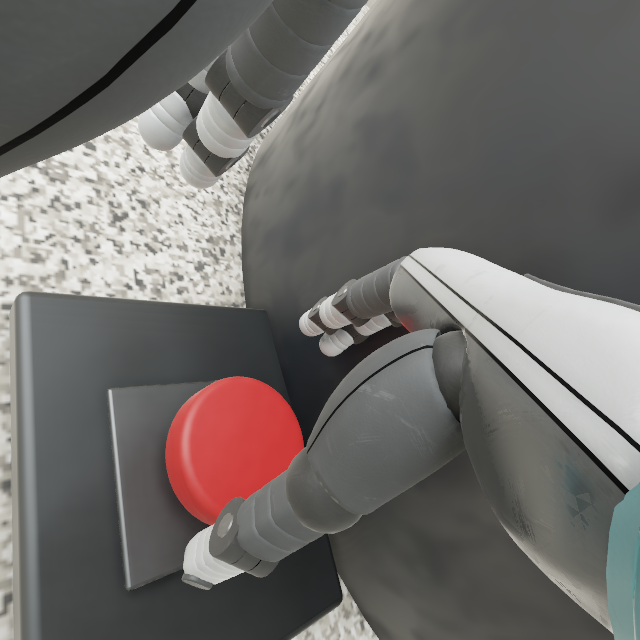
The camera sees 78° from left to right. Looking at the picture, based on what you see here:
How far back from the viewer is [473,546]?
20.3 centimetres

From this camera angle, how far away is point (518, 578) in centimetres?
19.3

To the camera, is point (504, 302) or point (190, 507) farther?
point (190, 507)

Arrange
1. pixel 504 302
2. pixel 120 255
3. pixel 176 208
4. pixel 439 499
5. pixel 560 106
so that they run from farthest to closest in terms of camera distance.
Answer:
pixel 176 208, pixel 120 255, pixel 439 499, pixel 560 106, pixel 504 302

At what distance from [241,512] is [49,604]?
0.11 metres

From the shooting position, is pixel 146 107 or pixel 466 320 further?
pixel 466 320

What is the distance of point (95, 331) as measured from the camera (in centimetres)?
20.5

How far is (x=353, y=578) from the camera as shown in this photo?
264 mm

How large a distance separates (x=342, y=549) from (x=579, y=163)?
0.843 feet

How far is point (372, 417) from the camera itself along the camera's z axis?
85mm

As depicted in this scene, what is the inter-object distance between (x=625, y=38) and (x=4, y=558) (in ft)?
1.07

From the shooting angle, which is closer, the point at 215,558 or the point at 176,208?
the point at 215,558

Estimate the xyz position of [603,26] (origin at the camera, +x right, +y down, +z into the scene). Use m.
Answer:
(0.112, -0.116, 0.155)

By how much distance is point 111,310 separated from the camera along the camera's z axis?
0.22 metres

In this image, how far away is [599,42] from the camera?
0.509ft

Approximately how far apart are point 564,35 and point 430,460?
0.616ft

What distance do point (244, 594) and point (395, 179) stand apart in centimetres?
23.5

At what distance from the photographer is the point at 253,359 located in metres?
0.27

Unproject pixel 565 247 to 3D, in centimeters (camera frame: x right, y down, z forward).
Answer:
(10.0, -3.0, 16.0)

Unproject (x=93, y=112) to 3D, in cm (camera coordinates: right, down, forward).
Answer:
(-1.4, -1.3, 2.4)

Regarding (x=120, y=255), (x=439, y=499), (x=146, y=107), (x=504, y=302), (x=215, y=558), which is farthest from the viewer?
(x=120, y=255)

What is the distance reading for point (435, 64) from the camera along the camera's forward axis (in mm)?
216

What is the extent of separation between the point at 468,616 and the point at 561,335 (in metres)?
0.23
